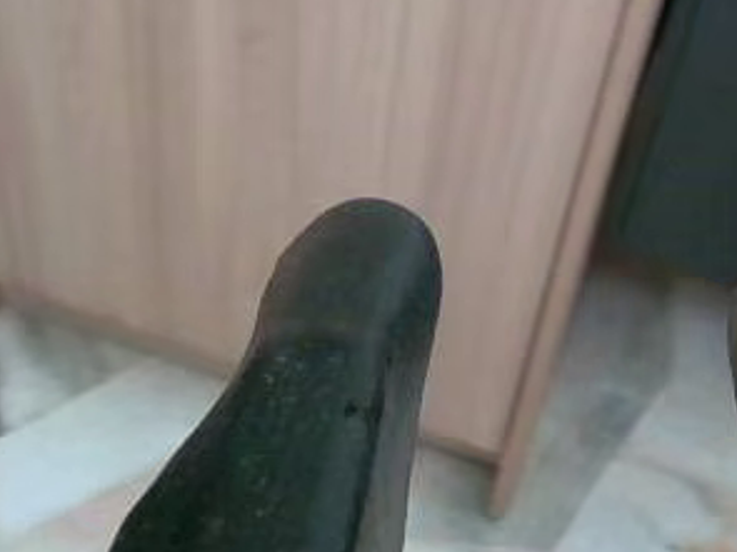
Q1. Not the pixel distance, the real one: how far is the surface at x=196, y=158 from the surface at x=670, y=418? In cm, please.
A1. 57.9 cm

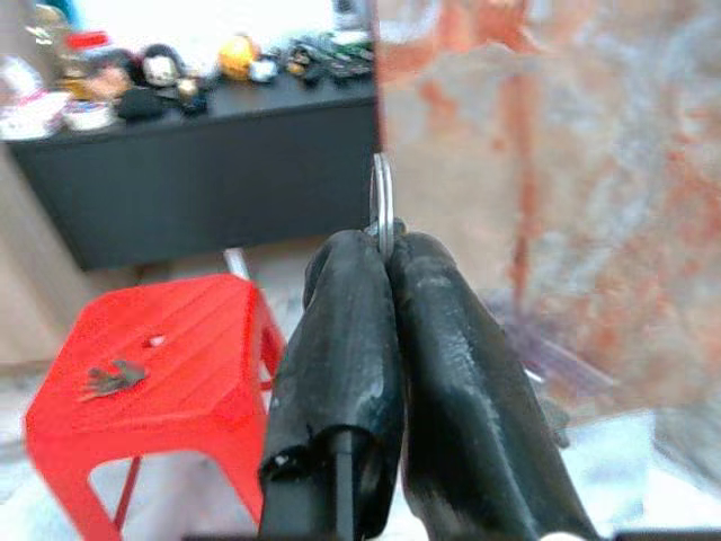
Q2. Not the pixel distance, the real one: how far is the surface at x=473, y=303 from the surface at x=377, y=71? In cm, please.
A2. 33.6 cm

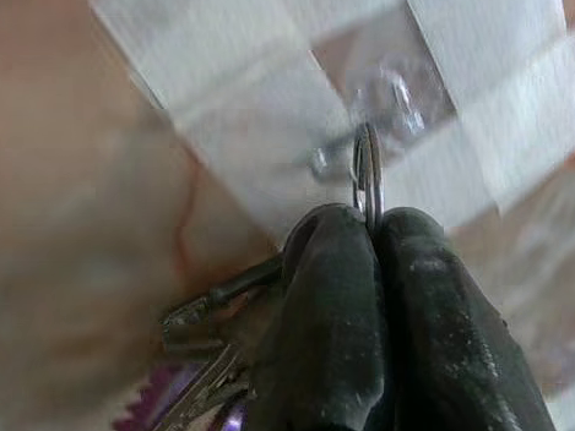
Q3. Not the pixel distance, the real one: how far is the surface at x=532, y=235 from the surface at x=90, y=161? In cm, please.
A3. 12.6 cm

